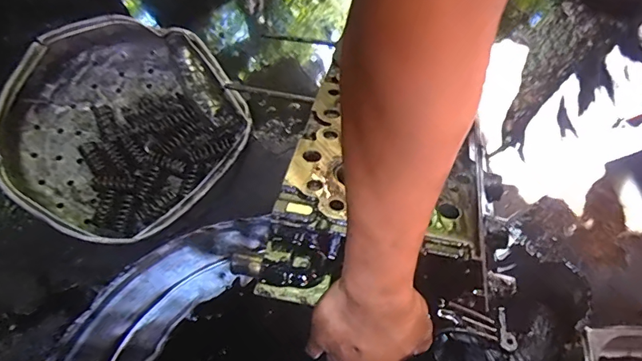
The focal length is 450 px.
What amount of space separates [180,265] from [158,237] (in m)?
0.10

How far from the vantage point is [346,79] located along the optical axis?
26.7cm

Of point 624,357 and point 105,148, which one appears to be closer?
point 624,357

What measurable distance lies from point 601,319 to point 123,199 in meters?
0.81

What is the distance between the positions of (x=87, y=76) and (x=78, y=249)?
335mm

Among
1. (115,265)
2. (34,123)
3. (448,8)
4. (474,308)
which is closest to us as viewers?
(448,8)

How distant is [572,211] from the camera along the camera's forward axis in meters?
0.78

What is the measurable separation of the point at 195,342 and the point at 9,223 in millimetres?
412

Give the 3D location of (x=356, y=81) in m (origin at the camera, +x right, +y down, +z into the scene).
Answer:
(0.021, -0.055, 0.259)

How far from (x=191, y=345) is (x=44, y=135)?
47.5 cm

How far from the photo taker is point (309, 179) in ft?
1.50

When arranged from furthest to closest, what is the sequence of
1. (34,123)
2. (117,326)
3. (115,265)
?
(34,123) > (115,265) > (117,326)

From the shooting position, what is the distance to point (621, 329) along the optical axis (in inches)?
21.92

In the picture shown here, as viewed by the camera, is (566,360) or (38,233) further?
(38,233)

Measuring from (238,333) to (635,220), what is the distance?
0.70 meters

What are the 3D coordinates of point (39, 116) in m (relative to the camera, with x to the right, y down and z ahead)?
(-0.510, -0.112, 0.864)

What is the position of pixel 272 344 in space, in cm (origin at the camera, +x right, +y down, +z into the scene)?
(-7.3, 25.1, 68.2)

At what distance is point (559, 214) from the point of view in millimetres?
769

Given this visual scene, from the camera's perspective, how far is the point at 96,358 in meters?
0.63

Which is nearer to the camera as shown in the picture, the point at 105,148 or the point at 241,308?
the point at 241,308

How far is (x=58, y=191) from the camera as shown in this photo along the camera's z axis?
814 mm

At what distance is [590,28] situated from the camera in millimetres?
931

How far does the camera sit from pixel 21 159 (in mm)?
826
